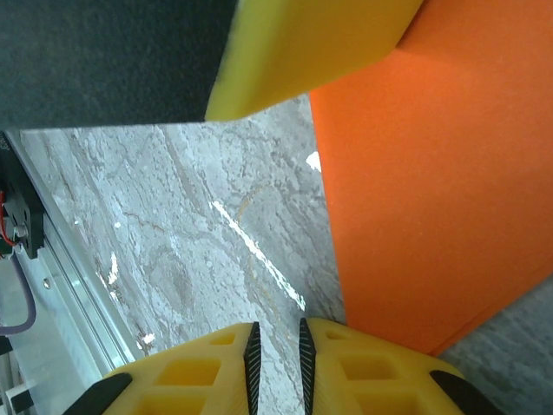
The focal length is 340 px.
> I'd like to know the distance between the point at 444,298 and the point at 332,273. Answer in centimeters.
2.7 centimetres
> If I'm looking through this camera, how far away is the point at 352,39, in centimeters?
The camera is 5.0 centimetres from the point at 352,39.
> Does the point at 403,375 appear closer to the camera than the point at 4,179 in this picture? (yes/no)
yes
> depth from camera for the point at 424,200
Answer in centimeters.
Close to 6.6 centimetres.
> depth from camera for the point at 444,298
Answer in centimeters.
I'd say 6.7 centimetres.
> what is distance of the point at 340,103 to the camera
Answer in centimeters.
Its depth is about 7.4 centimetres.
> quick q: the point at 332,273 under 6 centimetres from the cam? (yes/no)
no
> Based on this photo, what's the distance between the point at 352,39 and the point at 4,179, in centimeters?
Roughly 35.9 centimetres.
